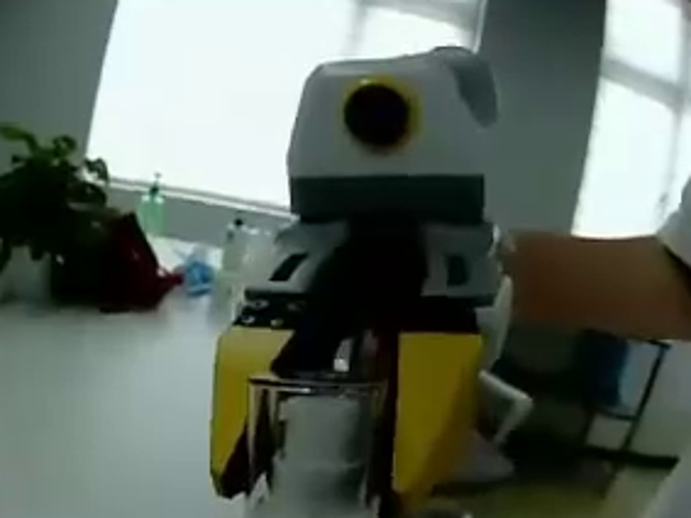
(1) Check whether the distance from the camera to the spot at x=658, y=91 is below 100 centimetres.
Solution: no
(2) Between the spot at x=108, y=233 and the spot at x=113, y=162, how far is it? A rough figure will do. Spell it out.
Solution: one hundred fifty-nine centimetres
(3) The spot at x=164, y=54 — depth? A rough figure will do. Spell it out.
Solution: two hundred thirty-two centimetres
